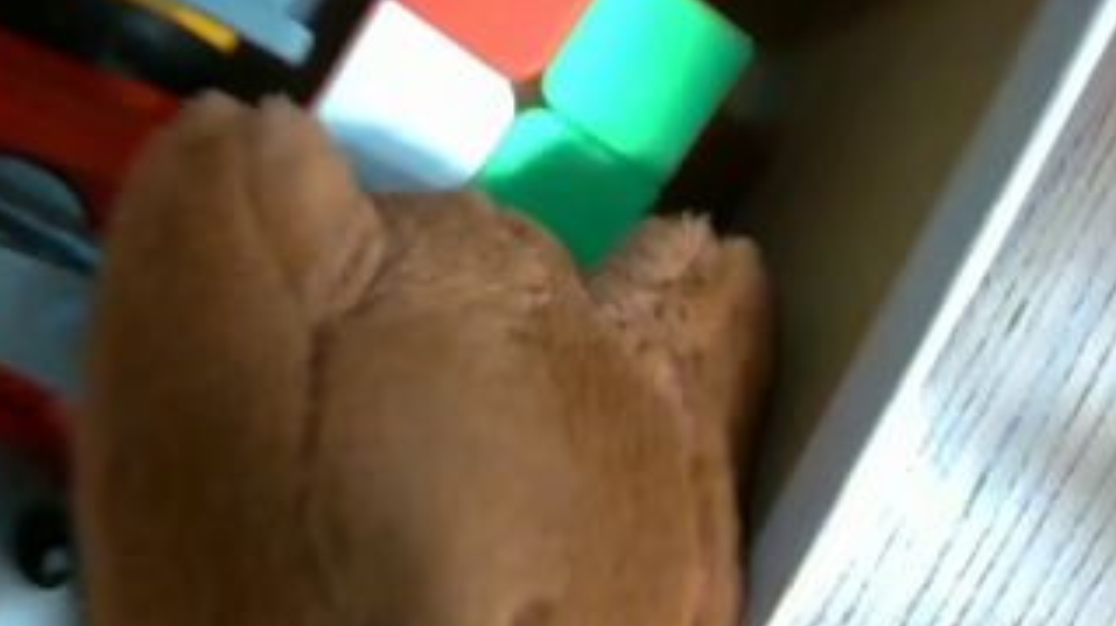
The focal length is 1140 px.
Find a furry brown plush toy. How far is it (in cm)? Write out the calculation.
Pixel: (414, 428)
Edge pixels: (77, 467), (741, 543)
Span in pixels = sqrt((741 - 77)**2 + (543 - 467)**2) = 668 px
Real span ~ 7.7 cm
Distance from the camera = focal length * real span / span in pixels = 1140 * 7.7 / 668 = 13.1 cm
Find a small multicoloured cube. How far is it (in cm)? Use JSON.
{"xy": [540, 64], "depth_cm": 16.2}
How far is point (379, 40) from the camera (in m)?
0.159
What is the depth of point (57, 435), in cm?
16.7
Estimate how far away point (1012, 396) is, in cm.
23.5
